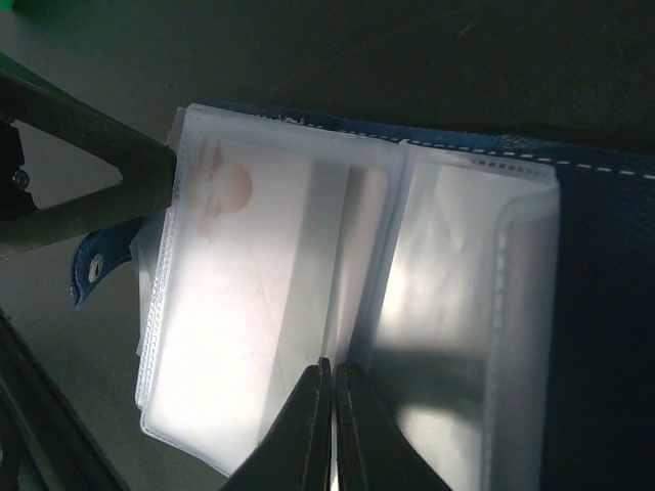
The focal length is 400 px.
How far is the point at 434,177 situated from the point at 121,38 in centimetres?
17.4

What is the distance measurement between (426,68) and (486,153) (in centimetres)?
2.8

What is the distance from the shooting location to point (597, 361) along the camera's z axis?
2.70 inches

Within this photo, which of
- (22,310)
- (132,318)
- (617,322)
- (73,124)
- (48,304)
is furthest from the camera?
(22,310)

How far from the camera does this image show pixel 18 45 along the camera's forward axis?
27.1 centimetres

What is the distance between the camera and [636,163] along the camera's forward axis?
0.217 ft

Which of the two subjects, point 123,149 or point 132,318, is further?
point 132,318

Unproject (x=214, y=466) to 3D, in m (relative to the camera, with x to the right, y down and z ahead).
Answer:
(-0.030, 0.062, 0.111)

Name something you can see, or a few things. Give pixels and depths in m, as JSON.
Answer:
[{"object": "blue cover", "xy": [604, 307], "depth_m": 0.068}]

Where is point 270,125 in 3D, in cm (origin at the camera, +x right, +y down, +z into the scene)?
(-1.3, -3.0, 9.7)

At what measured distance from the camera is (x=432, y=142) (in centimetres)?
8.4

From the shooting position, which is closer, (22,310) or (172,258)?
(172,258)

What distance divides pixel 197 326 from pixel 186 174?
0.138ft

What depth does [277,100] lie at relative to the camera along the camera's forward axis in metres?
0.120

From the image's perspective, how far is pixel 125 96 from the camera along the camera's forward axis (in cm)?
17.7

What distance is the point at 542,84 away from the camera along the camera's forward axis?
77mm

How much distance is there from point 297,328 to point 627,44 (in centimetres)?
8.5

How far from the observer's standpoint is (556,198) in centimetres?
7.2
